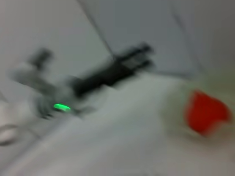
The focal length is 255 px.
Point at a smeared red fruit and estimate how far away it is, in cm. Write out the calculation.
Pixel: (206, 112)
Edge pixels: (198, 132), (215, 98)
Size in pixels = sqrt((215 - 198)^2 + (132 - 98)^2) = 38 px
Actual size ≈ 8.1 cm
Distance from the camera = focal length * actual size / size in pixels = 255 * 8.1 / 38 = 54.4 cm
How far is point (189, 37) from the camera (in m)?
0.647
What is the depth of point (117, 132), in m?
0.758
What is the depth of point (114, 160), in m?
0.649
